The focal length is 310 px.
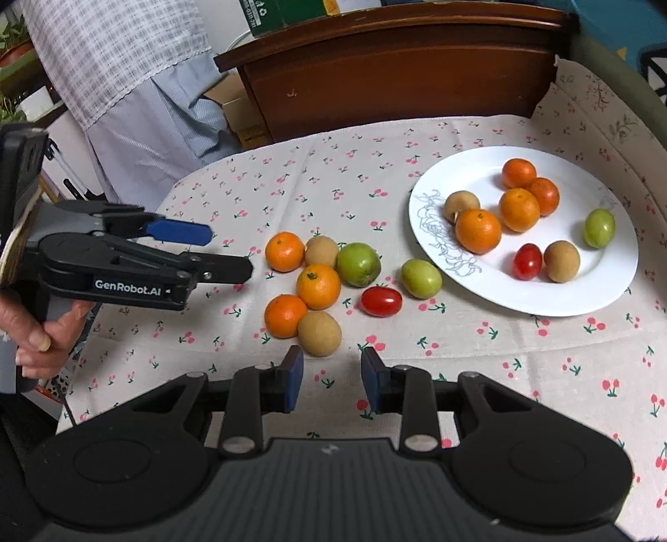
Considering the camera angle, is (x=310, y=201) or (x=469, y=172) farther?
(x=310, y=201)

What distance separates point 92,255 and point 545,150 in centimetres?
42.1

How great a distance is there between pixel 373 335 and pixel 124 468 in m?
0.170

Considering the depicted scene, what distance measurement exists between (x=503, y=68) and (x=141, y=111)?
2.135ft

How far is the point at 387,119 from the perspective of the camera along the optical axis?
0.390 metres

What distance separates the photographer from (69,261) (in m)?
0.108

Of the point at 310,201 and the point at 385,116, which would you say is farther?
the point at 385,116

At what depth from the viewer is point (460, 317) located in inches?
7.34

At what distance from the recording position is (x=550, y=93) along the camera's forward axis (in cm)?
25.9

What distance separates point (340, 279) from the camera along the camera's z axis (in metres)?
0.233

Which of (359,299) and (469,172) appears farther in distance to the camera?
(469,172)

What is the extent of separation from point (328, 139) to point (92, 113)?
0.554 metres

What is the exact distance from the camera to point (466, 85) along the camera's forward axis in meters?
0.314

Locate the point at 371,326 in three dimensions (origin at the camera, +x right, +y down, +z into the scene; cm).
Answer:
(2.8, 2.9, 20.2)

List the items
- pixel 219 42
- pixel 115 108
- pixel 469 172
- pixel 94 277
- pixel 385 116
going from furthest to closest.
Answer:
pixel 219 42 > pixel 115 108 > pixel 385 116 > pixel 469 172 > pixel 94 277

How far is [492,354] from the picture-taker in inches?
6.42

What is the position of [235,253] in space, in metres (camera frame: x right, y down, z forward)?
(-0.092, -0.028, 0.292)

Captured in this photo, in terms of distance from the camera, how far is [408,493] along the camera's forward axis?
0.042 m

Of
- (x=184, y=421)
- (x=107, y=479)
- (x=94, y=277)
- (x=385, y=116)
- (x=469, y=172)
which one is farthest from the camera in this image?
(x=385, y=116)

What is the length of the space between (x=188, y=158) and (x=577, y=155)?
0.680m

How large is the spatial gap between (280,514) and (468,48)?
0.438 metres

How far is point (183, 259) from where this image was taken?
0.534 ft

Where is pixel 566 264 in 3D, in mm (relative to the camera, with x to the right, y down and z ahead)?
(154, -11, 158)
